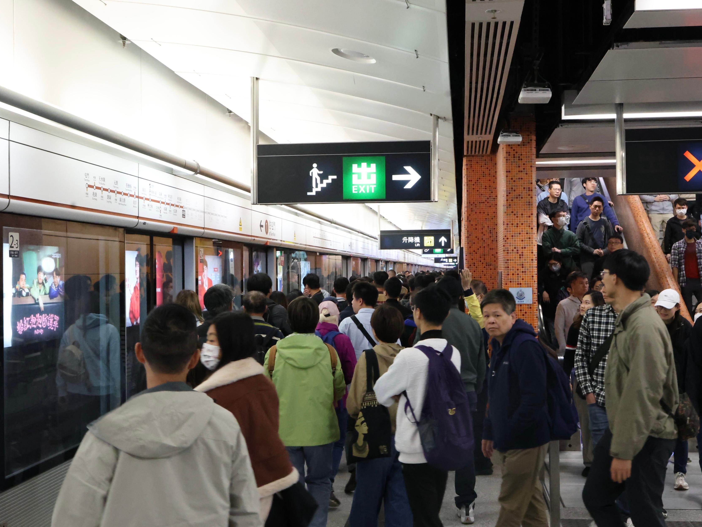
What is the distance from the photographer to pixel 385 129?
903 centimetres

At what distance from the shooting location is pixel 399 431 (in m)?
3.05

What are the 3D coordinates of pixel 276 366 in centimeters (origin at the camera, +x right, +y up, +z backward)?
(-44, -61, -364)

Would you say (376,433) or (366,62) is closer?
(376,433)

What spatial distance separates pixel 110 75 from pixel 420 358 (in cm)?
406

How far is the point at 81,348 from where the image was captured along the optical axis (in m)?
4.92

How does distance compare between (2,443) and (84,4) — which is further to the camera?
(84,4)

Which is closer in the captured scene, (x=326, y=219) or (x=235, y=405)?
(x=235, y=405)

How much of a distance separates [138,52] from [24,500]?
4.07 meters

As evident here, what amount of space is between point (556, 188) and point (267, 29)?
19.8 feet

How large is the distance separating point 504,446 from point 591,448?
2.58m

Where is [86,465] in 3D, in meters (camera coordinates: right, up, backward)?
(-0.66, -0.51, -1.56)

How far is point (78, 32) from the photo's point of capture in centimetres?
497

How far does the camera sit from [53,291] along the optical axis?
4541 mm

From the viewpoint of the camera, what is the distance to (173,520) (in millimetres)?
1618

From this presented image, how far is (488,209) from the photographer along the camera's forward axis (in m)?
9.81

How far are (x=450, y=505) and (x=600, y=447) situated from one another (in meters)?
2.01

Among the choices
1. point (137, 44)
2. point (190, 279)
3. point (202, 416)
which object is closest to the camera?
point (202, 416)

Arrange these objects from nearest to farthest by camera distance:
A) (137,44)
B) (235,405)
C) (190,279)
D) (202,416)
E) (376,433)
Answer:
(202,416)
(235,405)
(376,433)
(137,44)
(190,279)

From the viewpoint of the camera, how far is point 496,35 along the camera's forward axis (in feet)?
14.5

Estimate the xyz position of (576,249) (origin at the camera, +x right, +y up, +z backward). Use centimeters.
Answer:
(312, 20, -849)

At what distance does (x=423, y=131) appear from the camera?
8803 mm

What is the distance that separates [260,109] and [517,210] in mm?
3645
